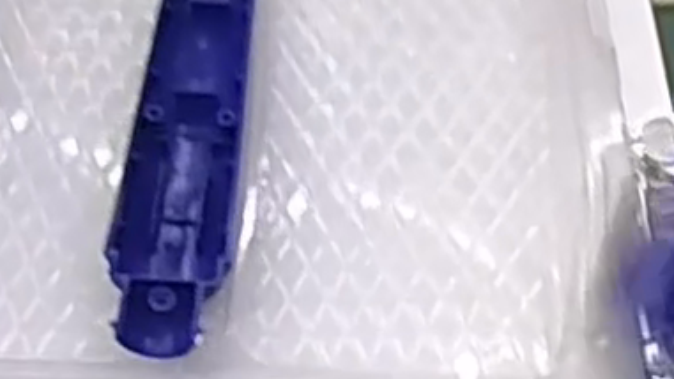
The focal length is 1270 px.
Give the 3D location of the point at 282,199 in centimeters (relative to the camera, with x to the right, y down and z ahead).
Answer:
(-1.8, 0.3, 41.6)

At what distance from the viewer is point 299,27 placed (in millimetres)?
456

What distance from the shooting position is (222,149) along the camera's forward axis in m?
0.419

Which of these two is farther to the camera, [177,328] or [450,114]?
[450,114]

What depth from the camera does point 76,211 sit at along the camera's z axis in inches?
16.40

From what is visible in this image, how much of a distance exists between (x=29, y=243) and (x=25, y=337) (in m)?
0.032

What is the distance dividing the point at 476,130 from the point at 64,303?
0.148 metres

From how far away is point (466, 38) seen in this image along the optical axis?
452 mm

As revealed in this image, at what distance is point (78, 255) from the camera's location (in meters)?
0.411

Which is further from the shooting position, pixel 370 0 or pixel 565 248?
pixel 370 0

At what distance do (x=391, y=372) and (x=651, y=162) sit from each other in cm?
11.3

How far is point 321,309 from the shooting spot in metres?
0.394

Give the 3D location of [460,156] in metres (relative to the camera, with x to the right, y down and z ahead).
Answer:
(0.041, -0.011, 0.424)

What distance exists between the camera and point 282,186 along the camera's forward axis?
16.49 inches

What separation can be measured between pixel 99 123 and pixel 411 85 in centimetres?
10.8

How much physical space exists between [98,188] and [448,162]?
117mm

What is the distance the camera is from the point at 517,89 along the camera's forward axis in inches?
17.13

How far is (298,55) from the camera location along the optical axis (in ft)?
1.467

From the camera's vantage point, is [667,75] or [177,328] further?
[667,75]

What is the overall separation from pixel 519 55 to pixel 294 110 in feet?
0.261

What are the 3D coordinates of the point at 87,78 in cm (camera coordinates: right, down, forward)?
(-8.8, -3.9, 44.3)
